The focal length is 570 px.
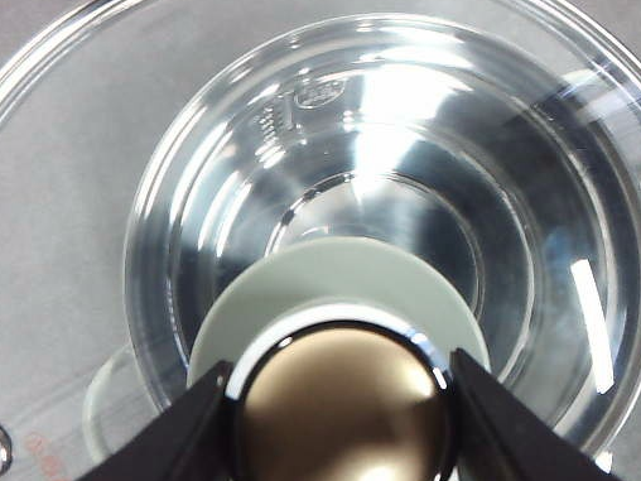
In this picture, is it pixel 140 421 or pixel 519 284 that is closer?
pixel 140 421

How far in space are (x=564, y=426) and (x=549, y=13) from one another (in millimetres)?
190

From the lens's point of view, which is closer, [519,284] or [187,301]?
[187,301]

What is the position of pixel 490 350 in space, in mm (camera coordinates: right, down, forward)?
(103, 66, 343)

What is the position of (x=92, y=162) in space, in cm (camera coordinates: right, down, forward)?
(-15.8, -5.4, 40.8)

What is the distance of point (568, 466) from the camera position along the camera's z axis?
0.230 feet

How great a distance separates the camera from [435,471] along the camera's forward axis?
0.079 meters

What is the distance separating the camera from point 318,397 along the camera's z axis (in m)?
0.099

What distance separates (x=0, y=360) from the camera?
38.7 centimetres

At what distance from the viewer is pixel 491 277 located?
355 mm

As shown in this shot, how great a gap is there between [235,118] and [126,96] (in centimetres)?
16.8

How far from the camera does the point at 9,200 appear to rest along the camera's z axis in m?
0.403

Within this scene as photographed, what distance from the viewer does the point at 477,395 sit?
0.291 ft

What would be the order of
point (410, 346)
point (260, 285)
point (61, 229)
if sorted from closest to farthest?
1. point (410, 346)
2. point (260, 285)
3. point (61, 229)

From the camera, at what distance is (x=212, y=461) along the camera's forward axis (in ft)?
0.300

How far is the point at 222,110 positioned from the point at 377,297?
18.6 centimetres

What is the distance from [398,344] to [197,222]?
0.201m

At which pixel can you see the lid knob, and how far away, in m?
(342, 428), 0.096 m
